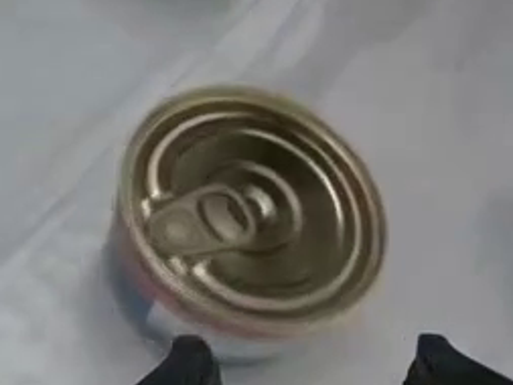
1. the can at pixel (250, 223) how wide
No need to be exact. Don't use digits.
Eighty-four millimetres
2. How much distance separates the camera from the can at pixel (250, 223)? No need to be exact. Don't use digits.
One hundred ninety-six millimetres
